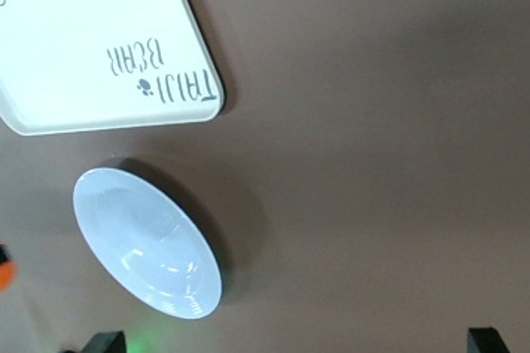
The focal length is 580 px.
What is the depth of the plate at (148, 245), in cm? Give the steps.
Real span ≈ 21.7 cm
Opposite edges: (81, 176), (213, 309)
Span in pixels = √((213 − 81)² + (309 − 176)²) = 187 px
Distance from the camera = focal length × real span ÷ span in pixels = 580 × 21.7 ÷ 187 = 67.3 cm
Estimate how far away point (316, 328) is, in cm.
65.1
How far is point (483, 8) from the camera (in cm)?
38.3
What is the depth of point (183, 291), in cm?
70.2
